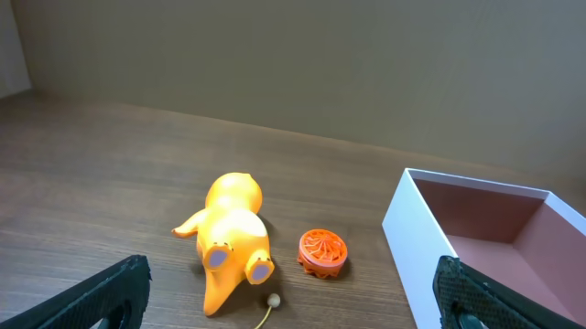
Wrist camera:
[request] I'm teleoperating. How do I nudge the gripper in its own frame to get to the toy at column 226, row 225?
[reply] Left by 5.6cm, then down by 8.4cm, then forward by 13.3cm.
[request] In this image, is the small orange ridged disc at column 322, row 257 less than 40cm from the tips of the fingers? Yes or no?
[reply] Yes.
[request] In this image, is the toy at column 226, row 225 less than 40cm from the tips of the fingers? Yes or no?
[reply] Yes.
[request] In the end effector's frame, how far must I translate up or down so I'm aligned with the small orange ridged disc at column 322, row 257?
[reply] Down by 14.7cm.
